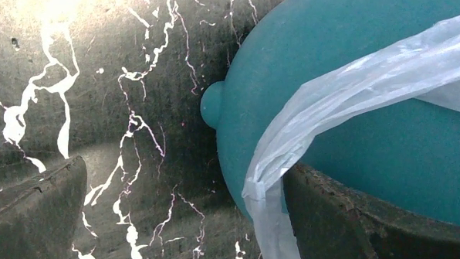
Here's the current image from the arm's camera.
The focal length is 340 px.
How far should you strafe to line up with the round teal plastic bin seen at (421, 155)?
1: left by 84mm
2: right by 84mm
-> 2
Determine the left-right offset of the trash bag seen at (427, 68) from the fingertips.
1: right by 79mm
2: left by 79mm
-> 1
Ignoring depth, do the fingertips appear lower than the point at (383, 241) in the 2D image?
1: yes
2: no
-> 2
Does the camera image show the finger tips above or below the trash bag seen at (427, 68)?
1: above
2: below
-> 2
